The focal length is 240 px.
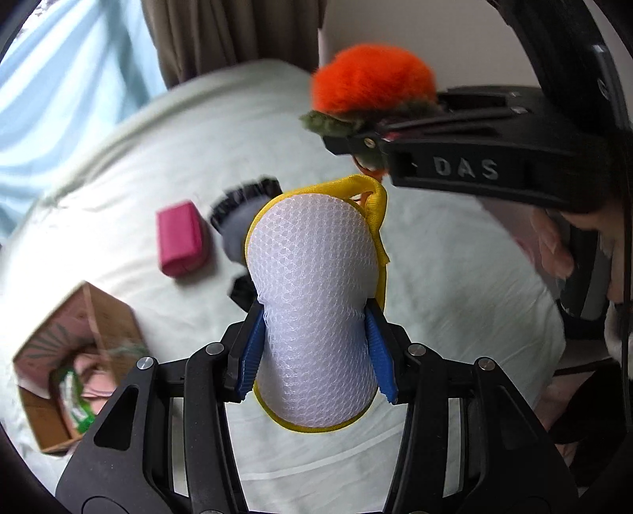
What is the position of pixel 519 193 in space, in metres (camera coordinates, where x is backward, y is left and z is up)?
(-0.058, -0.067, 0.017)

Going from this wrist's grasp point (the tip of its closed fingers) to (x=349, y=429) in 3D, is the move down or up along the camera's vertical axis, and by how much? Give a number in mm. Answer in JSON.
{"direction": "down", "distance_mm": 155}

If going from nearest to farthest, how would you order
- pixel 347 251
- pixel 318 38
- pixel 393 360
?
pixel 393 360 < pixel 347 251 < pixel 318 38

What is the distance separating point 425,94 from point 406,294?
0.220 m

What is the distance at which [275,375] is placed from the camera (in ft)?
0.298

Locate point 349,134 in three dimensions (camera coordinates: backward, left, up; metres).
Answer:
(-0.119, -0.018, 0.058)

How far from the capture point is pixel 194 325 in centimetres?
25.1

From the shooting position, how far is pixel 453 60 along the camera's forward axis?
35.5cm

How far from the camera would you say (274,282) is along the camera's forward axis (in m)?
0.101

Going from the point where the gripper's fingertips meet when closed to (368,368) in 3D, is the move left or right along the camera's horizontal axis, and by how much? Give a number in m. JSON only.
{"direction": "right", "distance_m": 0.023}

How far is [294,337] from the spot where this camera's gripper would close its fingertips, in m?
0.039

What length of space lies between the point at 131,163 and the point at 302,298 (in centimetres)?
52.3

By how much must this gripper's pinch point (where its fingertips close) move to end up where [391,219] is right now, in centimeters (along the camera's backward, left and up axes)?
(-18.5, -10.2, 6.7)

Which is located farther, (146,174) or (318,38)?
(318,38)

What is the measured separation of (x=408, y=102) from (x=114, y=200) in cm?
49.8

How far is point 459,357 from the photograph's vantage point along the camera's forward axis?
0.224 metres

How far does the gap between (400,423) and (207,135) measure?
0.555 metres

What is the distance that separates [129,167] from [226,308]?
0.396m

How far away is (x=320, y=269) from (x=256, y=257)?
30 millimetres

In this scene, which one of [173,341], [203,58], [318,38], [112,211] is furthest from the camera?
[318,38]

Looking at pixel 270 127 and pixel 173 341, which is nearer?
pixel 173 341

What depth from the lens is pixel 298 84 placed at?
1.636ft

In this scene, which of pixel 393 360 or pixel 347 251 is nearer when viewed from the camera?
pixel 393 360

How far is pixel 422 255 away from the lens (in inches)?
11.35

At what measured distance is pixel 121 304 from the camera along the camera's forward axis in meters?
0.231

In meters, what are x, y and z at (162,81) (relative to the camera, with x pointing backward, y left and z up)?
(-0.593, 0.549, 0.580)

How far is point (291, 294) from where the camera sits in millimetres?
98
